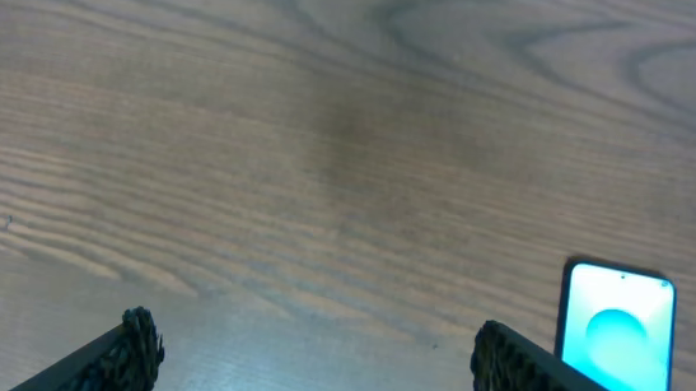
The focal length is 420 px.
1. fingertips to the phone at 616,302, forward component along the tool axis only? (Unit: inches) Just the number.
6.2
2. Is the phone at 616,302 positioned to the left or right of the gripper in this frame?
right
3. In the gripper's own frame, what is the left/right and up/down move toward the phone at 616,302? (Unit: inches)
right by 8.4 and down by 4.7
